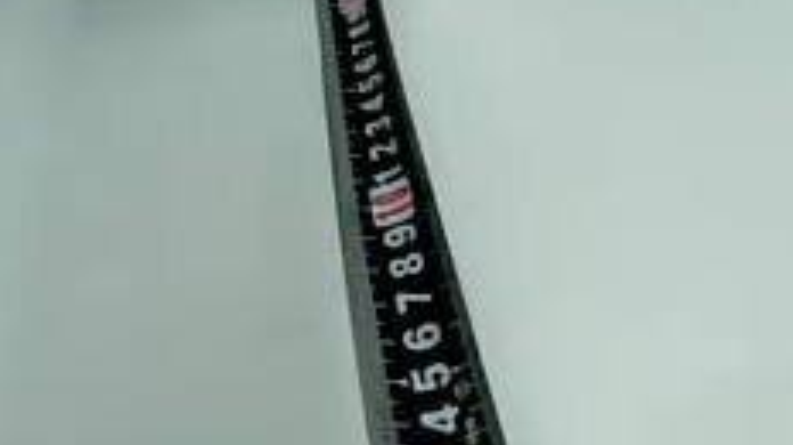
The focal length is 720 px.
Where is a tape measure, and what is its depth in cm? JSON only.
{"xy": [428, 405], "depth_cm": 14.6}
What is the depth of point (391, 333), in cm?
15.9
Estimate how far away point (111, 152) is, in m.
0.219
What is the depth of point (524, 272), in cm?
18.1
